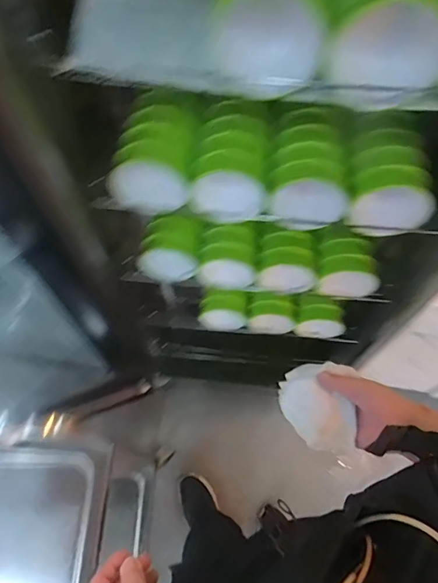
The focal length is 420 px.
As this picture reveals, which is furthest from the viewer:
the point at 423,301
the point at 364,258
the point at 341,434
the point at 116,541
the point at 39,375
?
the point at 39,375

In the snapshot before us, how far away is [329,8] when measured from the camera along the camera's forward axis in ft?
1.217

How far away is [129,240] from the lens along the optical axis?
1053 mm

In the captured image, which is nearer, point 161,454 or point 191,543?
point 191,543

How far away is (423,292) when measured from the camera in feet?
2.688

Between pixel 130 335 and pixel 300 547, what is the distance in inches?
36.05

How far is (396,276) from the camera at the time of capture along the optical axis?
81.1cm

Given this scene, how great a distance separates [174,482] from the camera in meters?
1.364

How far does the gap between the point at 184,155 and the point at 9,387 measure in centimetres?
106.1

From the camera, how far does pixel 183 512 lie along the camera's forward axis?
1.328 meters

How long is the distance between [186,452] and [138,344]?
441 mm

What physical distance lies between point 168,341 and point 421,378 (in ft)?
2.525

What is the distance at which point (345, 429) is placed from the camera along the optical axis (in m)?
0.548

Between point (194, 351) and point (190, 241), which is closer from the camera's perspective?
point (190, 241)

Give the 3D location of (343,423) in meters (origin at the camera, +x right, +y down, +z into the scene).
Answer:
(0.163, 0.173, 0.549)

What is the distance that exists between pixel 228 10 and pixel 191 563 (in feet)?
4.150

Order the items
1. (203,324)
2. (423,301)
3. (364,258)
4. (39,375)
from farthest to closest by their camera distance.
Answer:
1. (39,375)
2. (203,324)
3. (423,301)
4. (364,258)

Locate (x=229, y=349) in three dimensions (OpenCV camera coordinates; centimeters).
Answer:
(3.1, 17.6, 125.9)

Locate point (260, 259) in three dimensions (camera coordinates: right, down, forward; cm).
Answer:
(7.7, -6.0, 77.3)

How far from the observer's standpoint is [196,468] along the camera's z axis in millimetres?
1388

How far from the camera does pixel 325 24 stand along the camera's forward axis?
37.5 cm

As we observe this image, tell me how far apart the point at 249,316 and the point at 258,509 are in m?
0.725

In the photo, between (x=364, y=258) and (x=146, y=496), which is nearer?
(x=364, y=258)
